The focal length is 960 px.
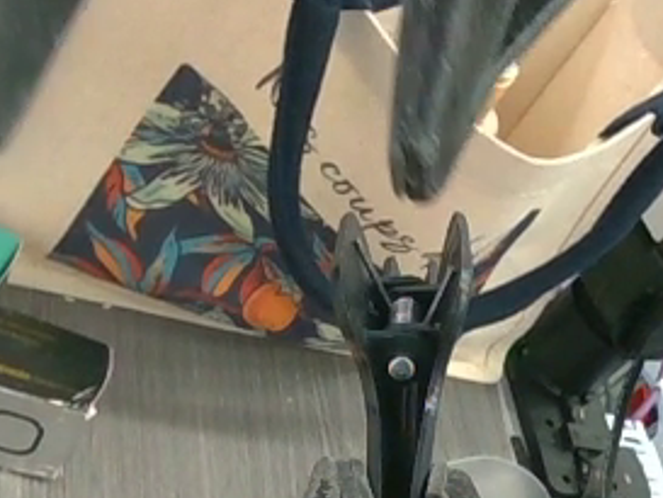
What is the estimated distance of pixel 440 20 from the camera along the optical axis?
0.124 metres

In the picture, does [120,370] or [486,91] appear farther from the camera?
[120,370]

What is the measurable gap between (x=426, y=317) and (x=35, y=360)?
0.278 m

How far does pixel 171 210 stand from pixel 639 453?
0.364 m

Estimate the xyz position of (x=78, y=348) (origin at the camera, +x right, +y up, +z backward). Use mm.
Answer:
(-104, -42, -404)

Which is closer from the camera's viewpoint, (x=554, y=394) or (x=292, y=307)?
(x=292, y=307)

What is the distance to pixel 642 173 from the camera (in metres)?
0.393

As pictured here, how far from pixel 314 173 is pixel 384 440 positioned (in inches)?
9.21

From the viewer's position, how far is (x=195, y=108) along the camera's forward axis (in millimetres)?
407

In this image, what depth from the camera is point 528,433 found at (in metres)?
0.573

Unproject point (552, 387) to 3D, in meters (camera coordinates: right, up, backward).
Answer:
(0.141, -0.088, -0.592)

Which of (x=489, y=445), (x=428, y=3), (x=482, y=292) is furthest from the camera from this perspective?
(x=489, y=445)

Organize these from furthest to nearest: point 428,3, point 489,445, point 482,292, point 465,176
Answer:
1. point 489,445
2. point 482,292
3. point 465,176
4. point 428,3

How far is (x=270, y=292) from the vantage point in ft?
1.548

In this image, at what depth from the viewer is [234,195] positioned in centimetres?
43.2

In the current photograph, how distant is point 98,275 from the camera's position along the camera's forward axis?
0.467 metres

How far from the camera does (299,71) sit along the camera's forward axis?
0.313 m

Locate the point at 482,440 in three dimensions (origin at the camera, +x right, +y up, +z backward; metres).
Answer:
(0.090, -0.115, -0.558)

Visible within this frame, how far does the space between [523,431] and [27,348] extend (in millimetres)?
312

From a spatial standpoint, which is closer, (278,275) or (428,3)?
(428,3)

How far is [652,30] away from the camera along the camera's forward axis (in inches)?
18.03

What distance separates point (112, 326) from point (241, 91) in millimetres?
151

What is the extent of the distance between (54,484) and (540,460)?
11.28 inches
